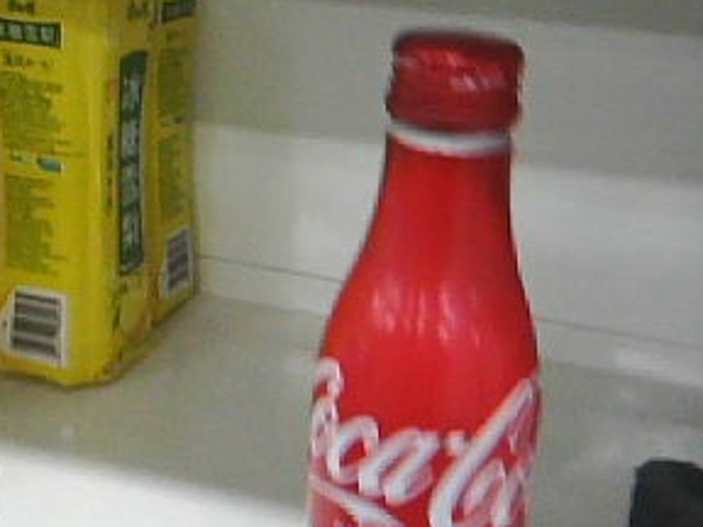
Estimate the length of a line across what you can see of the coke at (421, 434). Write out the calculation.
Physical size ≈ 4.9 cm
Opposite edges: (312, 425), (535, 444)
Size in the image = √((535 − 312)² + (444 − 425)²) = 224 px
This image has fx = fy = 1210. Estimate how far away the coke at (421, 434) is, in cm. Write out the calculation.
Depth = focal length × physical size ÷ size in the image = 1210 × 4.9 ÷ 224 = 26.5 cm
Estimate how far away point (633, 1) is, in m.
0.497
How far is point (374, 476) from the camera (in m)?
0.257
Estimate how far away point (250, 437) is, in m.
0.468
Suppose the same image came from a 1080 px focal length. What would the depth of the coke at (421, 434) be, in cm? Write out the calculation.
Depth = focal length × physical size ÷ size in the image = 1080 × 4.9 ÷ 224 = 23.6 cm
